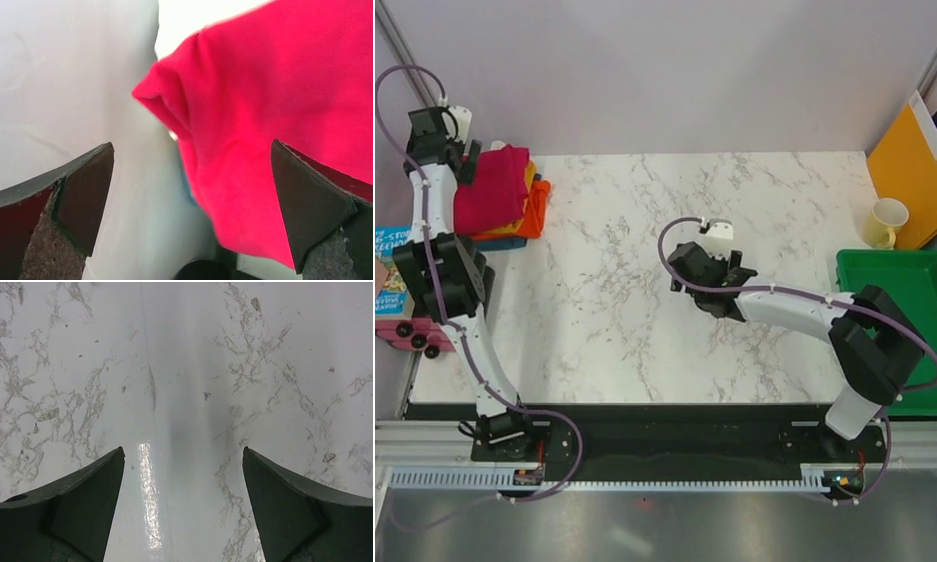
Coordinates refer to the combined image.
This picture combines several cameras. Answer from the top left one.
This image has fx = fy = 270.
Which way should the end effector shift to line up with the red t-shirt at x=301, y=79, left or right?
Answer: Right
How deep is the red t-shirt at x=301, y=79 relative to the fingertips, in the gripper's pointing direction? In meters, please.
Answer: About 0.049 m
